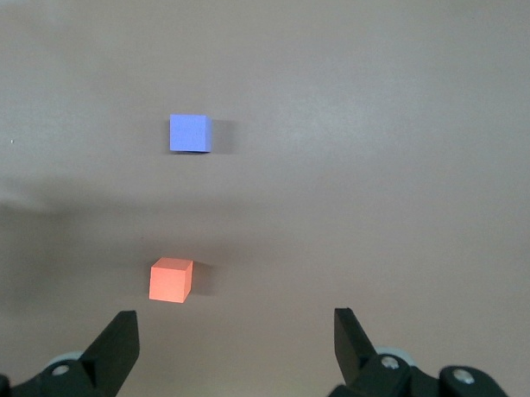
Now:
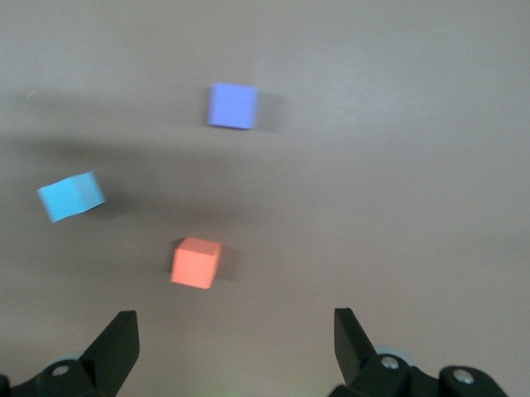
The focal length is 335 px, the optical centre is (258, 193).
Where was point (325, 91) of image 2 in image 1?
[271, 113]
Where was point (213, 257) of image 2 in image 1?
[187, 273]
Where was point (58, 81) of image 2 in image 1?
[35, 128]
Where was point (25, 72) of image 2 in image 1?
[6, 123]
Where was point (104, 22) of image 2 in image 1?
[74, 73]
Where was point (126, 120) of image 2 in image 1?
[98, 156]
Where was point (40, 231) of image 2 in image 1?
[25, 267]
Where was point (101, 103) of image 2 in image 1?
[75, 143]
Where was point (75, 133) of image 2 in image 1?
[53, 172]
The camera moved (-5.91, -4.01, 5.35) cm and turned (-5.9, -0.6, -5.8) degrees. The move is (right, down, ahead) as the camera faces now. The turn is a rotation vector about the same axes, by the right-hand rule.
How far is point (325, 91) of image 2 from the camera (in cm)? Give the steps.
Match in image 1: (271, 113)
Lens distortion: small
With the camera's turn undone = (271, 113) rotated by (5.9, 0.6, 5.8) degrees = (285, 77)
Shift in x = 285 - 325 = -40 px
Pixels from centre = 285 - 258 = 27 px
Depth = (focal length × move right - pixels from centre × move ahead) / shift = (335 × (-5.91) - 27 × 5.35) / (-40) = (-1979.85 - 144.45) / (-40) = -2124.3 / (-40) = 53.1 cm
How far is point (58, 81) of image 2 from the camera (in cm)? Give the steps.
Match in image 1: (35, 128)
Lens distortion: small
With the camera's turn undone = (35, 128) rotated by (5.9, 0.6, 5.8) degrees = (43, 69)
Shift in x = 43 - 58 = -15 px
Pixels from centre = 43 - 258 = -215 px
Depth = (focal length × move right - pixels from centre × move ahead) / shift = (335 × (-5.91) - (-215) × 5.35) / (-15) = (-1979.85 - (-1150.25)) / (-15) = -829.6 / (-15) = 55.3 cm
